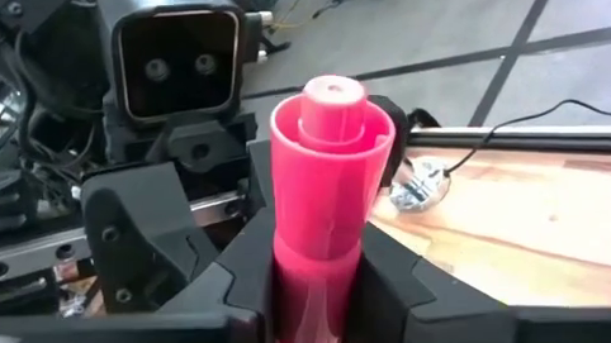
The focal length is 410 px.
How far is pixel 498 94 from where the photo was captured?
1.92 m

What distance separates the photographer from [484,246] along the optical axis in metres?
0.55

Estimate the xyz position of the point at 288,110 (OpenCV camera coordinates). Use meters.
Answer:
(-0.003, -0.009, 0.062)

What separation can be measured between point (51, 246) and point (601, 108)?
5.910ft

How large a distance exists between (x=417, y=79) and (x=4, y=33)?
2476mm

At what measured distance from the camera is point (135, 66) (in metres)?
0.14

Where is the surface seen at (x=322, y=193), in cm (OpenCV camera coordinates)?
(0.2, 0.3, 6.2)

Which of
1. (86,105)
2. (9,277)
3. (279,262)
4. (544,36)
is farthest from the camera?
(544,36)

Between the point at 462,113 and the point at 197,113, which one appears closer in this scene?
the point at 197,113

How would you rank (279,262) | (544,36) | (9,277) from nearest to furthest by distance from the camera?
(279,262), (9,277), (544,36)

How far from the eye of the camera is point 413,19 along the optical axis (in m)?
2.92

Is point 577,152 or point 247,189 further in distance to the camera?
point 577,152

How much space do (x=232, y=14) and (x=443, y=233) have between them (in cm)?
52.6

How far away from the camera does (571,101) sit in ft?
5.25

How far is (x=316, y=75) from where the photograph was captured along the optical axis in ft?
11.81

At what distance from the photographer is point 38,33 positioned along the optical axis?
0.561 ft

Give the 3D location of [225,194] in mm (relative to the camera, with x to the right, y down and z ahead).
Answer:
(-33, 9, 165)

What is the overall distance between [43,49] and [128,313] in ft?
0.41

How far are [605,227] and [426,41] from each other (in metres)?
2.38

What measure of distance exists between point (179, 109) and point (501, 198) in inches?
20.29

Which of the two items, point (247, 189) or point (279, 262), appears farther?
point (247, 189)

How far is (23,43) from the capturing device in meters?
0.17

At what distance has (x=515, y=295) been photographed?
0.49 meters
